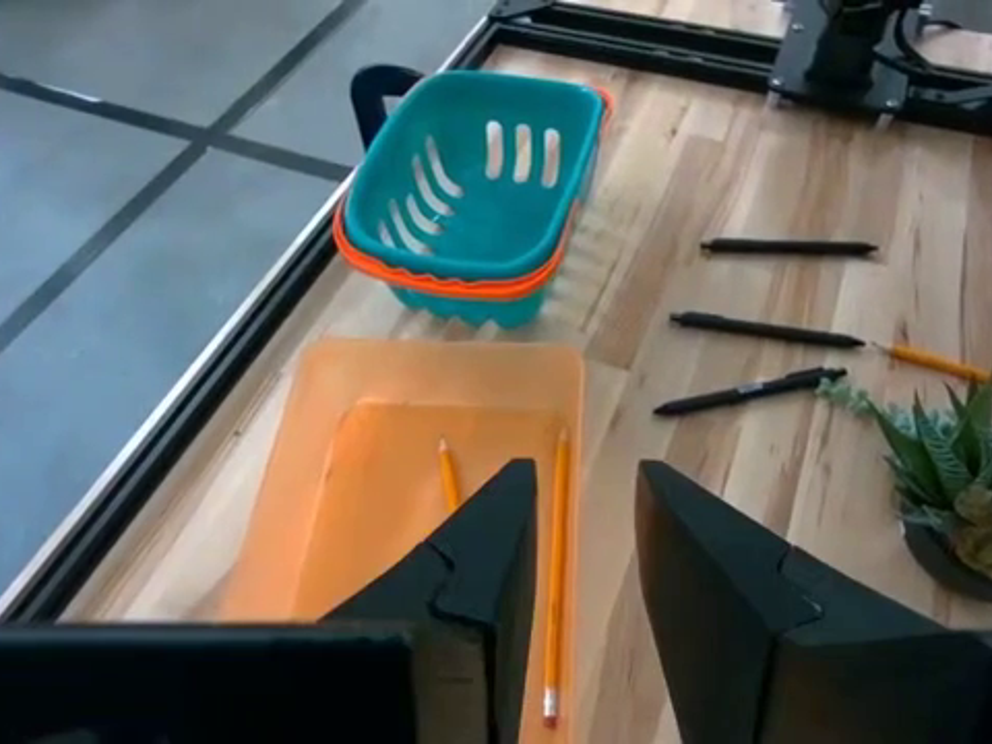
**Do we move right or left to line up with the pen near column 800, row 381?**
right

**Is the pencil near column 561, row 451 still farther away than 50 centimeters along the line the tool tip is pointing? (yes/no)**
no

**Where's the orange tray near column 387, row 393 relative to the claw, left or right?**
left

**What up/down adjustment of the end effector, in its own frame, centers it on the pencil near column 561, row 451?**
down: 14.9 centimeters

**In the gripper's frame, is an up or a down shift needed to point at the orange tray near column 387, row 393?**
down

